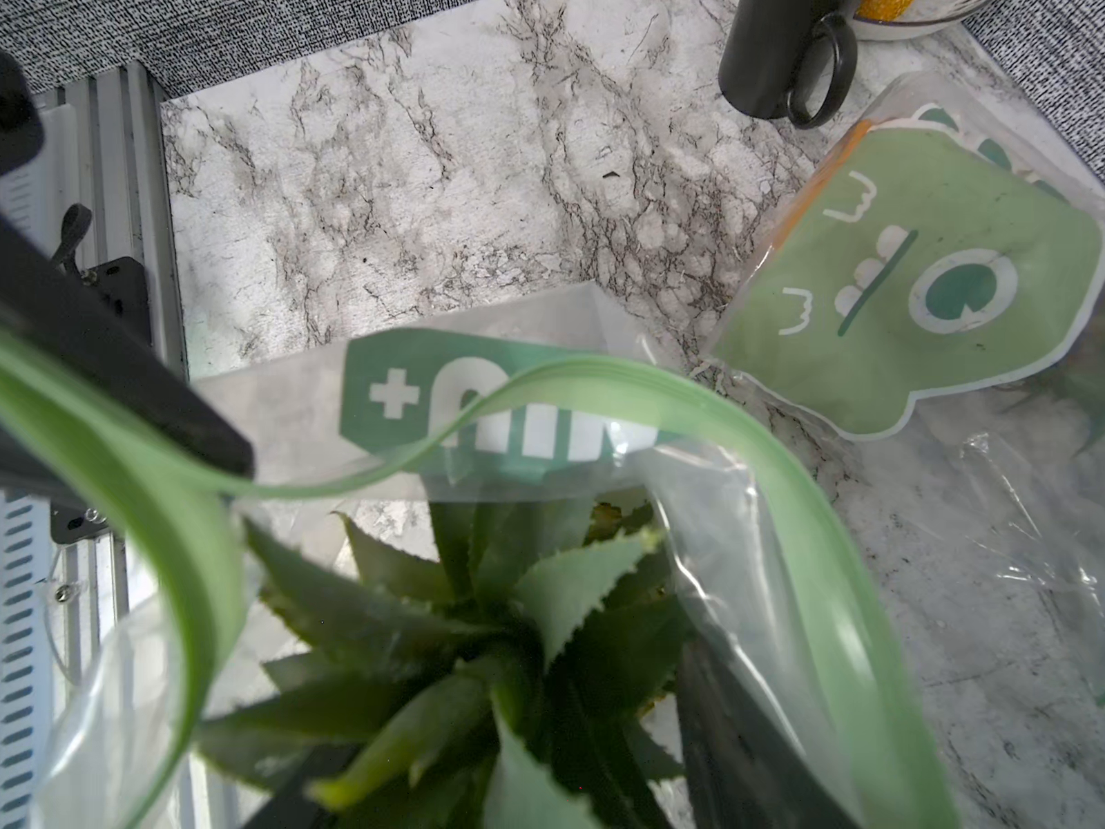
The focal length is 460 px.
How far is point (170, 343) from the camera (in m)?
0.35
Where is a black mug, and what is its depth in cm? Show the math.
Position in the image: (785, 36)
Endpoints: (720, 64), (856, 64)
Apparent span = 856 - 720 = 136 px
True span: about 10.8 cm
Depth = focal length * true span / apparent span = 460 * 10.8 / 136 = 36.5 cm
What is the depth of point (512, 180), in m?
0.39
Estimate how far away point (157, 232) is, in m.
0.38
